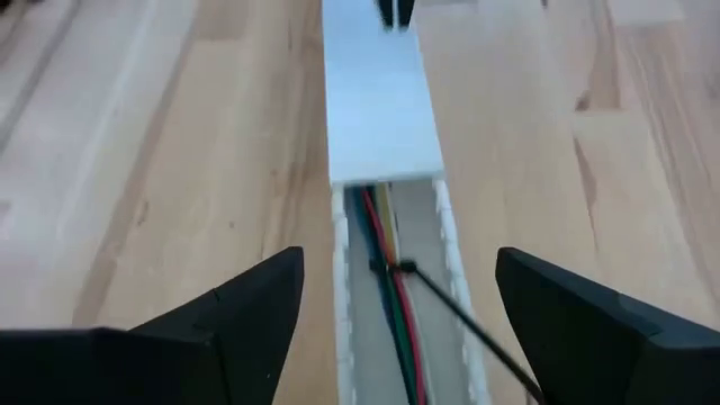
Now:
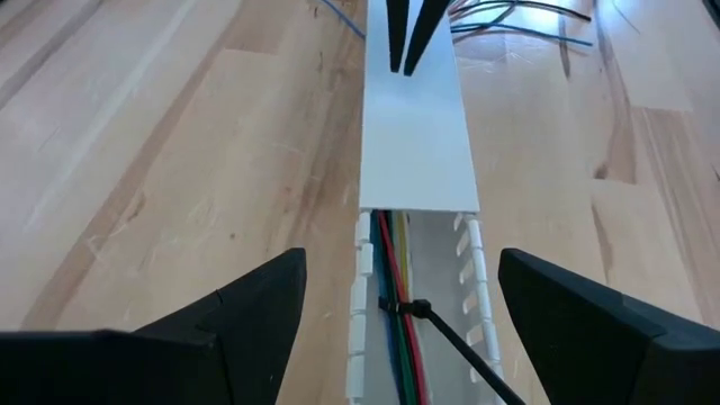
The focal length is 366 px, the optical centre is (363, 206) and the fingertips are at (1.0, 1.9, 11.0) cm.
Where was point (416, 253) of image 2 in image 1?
[401, 214]
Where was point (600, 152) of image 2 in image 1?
[581, 82]
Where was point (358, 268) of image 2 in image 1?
[336, 240]
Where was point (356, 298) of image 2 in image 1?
[336, 271]
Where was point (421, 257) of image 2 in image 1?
[405, 217]
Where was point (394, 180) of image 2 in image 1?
[360, 156]
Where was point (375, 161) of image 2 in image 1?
[340, 140]
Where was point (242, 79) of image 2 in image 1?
[217, 70]
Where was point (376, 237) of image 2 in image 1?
[359, 207]
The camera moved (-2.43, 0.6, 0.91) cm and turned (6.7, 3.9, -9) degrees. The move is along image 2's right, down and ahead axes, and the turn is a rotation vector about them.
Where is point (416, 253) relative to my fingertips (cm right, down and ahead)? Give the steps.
Match in image 1: (401, 214)
Lens distortion: small
Without the rotation = (401, 214) rotated by (-6.7, -3.9, 9) degrees = (371, 261)
Parallax in x = 371 - 416 = -45 px
Pixels from centre = 371 - 363 = 8 px
Depth = (focal length × move right - pixels from centre × move ahead) / parallax = (366 × (-2.43) - 8 × 0.91) / (-45) = (-889.38 - 7.28) / (-45) = -896.66 / (-45) = 19.9 cm
Right of the camera = (x - centre x) × depth / focal length = (416 - 363) × 19.9 / 366 = 2.9 cm
Down from the camera = (y - centre y) × depth / focal length = (253 - 206) × 19.9 / 366 = 2.6 cm
Offset = (right, down, depth) - fingertips = (2.9, 2.6, 19.9) - (1.0, 1.9, 11.0) = (1.9, 0.7, 8.9) cm
Between the fingers? no
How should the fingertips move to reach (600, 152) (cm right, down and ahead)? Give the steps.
Match in image 1: (581, 82)
Lens distortion: small
Without the rotation = (581, 82) rotated by (-6.7, -3.9, 9) degrees = (556, 163)
Parallax in x = 556 - 600 = -44 px
Pixels from centre = 556 - 363 = 193 px
Depth = (focal length × move right - pixels from centre × move ahead) / parallax = (366 × (-2.43) - 193 × 0.91) / (-44) = (-889.38 - 175.63) / (-44) = -1065.01 / (-44) = 24.2 cm
Right of the camera ≈ 15.9 cm
Down from the camera ≈ -3.6 cm
Offset = (right, down, depth) - fingertips = (15.9, -3.6, 24.2) - (1.0, 1.9, 11.0) = (14.9, -5.5, 13.2) cm
Between the fingers? no
